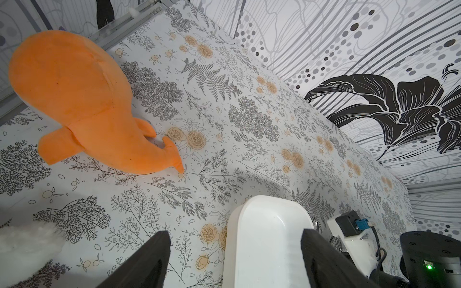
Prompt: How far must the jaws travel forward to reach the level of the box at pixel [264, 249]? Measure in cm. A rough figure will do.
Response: It's 13 centimetres.

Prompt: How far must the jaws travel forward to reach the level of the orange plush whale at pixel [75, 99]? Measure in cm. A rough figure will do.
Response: It's 12 centimetres.

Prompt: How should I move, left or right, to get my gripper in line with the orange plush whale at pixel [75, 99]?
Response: Pretty sure it's left.

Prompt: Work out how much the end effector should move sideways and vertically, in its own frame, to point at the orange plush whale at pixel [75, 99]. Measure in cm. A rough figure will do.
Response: You'd move 18 centimetres left and 5 centimetres up.

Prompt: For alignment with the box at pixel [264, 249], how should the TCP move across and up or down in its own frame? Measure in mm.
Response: Go 60 millimetres right and 219 millimetres down.

